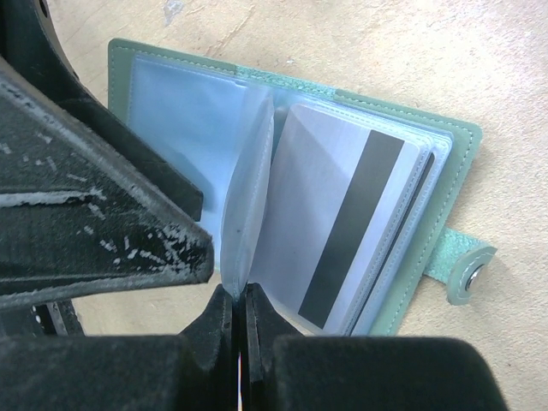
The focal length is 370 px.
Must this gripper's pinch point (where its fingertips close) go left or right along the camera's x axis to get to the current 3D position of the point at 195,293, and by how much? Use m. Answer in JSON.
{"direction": "left", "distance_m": 0.031}

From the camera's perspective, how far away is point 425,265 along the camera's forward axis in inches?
6.10

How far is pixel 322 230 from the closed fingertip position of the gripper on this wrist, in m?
0.043

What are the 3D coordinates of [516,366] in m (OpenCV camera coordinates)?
(0.092, 0.061, 0.147)

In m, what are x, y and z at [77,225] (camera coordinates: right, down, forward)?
(-0.047, 0.005, 0.085)

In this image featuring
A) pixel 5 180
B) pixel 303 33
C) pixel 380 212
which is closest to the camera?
pixel 5 180

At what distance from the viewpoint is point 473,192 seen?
15.9cm

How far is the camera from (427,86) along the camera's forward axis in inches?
6.72

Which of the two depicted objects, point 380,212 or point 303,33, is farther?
point 303,33

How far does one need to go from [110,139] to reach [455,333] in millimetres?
163

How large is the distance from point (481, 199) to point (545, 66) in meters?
0.057

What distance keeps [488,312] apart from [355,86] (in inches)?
4.49

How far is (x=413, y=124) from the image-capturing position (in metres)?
0.151

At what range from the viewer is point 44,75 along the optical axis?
13.8 centimetres

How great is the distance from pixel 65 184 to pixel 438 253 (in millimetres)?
138

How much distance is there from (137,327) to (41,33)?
0.167 metres

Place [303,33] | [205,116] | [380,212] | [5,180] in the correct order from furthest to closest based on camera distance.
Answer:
1. [303,33]
2. [205,116]
3. [380,212]
4. [5,180]

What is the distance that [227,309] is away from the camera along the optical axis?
10.6 cm

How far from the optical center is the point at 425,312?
161 mm

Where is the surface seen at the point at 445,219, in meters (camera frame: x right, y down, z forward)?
(0.066, 0.006, 0.149)

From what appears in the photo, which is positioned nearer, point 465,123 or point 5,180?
point 5,180

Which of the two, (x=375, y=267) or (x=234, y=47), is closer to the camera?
(x=375, y=267)

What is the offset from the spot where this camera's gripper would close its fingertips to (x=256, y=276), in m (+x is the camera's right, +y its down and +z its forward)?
(0.006, -0.005, 0.024)

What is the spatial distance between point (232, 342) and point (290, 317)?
85 mm

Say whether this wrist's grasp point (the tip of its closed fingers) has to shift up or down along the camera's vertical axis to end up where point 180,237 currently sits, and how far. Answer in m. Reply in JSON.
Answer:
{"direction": "up", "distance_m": 0.029}

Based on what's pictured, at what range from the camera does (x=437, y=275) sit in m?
0.157

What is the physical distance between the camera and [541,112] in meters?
0.153
